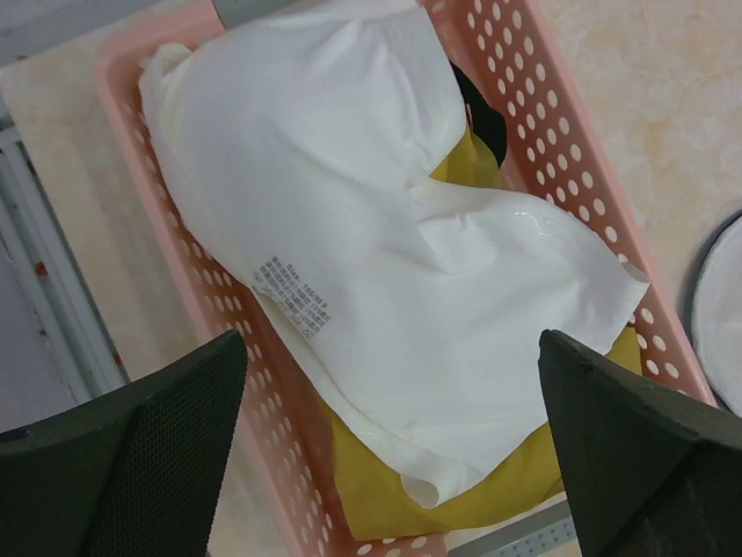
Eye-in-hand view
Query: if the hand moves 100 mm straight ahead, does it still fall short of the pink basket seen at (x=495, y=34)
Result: yes
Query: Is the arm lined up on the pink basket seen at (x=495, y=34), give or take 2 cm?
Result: no
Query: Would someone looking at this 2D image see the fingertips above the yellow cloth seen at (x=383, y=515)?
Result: yes
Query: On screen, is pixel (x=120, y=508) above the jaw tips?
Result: no
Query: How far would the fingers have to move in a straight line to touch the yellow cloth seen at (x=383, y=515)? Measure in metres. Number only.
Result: 0.15
